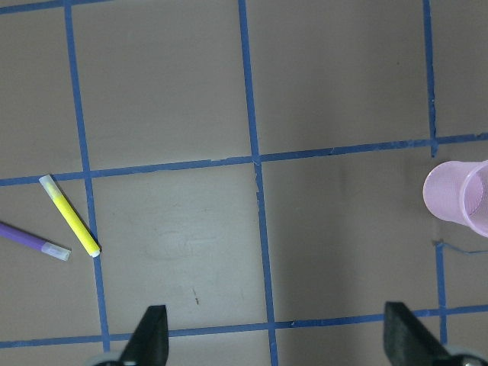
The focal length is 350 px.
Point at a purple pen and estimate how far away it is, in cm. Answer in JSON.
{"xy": [11, 232], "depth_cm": 49.8}
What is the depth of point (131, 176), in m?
0.495
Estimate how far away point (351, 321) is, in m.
0.498
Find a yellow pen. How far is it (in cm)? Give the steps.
Pixel: (46, 181)
Edges: (43, 176), (97, 255)
Apparent size = √((97 − 43)² + (255 − 176)²) = 96 px
True size ≈ 13.5 cm
Distance from the camera = focal length × true size ÷ apparent size = 350 × 13.5 ÷ 96 = 49.2 cm
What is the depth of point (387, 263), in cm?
49.2
